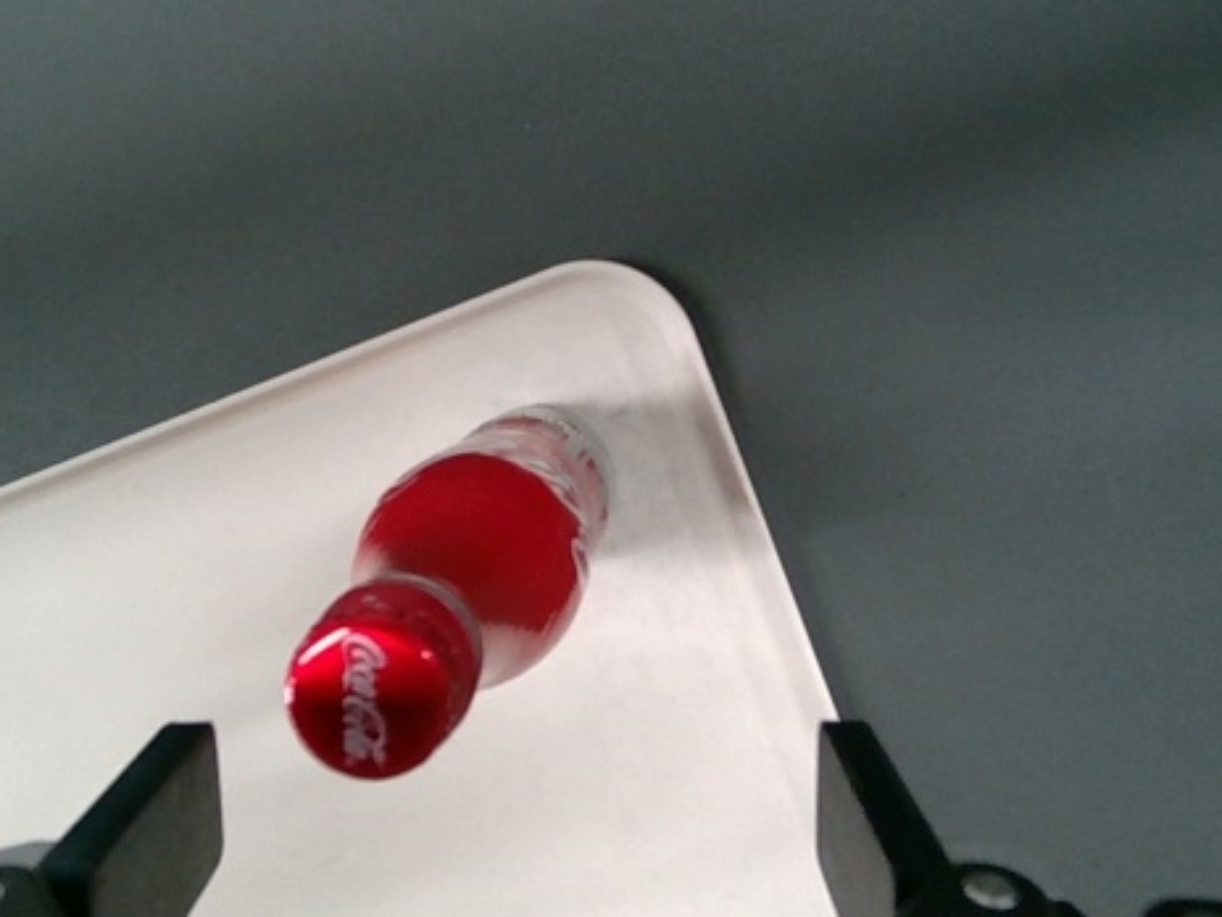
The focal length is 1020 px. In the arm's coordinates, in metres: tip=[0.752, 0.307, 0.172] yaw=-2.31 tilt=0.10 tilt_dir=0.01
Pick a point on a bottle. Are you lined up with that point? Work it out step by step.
Bottle: pixel (475, 549)
Where the gripper would land: (546, 634)
Offset right in the image ≈ -0.014 m
Offset up in the image ≈ 0.020 m
Image right, in the arm's axes = (cos(yaw), sin(yaw)) = (cos(-2.31), sin(-2.31)) = (-0.674, -0.739)
Image up, in the arm's axes = (-sin(yaw), cos(yaw)) = (0.739, -0.674)
Move = offset right × image right + offset up × image up = -0.014 × (-0.674, -0.739) + 0.020 × (0.739, -0.674) = (0.024, -0.003) m
New position = tip + move = (0.752, 0.307) + (0.024, -0.003) = (0.776, 0.304) m
Length of the move = √(0.024² + (-0.003)²) = 0.024 m
Lined up (within 0.02 m)? 0.024 ≥ 0.02, so no
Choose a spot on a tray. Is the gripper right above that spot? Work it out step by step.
Tray: pixel (32, 657)
Where the gripper would land: (546, 634)
Offset right in the image ≈ -0.191 m
Offset up in the image ≈ -0.043 m
Image right, in the arm's axes = (cos(yaw), sin(yaw)) = (cos(-2.31), sin(-2.31)) = (-0.674, -0.739)
Image up, in the arm's axes = (-sin(yaw), cos(yaw)) = (0.739, -0.674)
Move = offset right × image right + offset up × image up = -0.191 × (-0.674, -0.739) + (-0.043) × (0.739, -0.674) = (0.097, 0.170) m
New position = tip + move = (0.752, 0.307) + (0.097, 0.170) = (0.849, 0.477) m
Length of the move = √(0.097² + 0.170²) = 0.196 m
Lined up (within 0.02 m)? 0.196 ≥ 0.02, so no
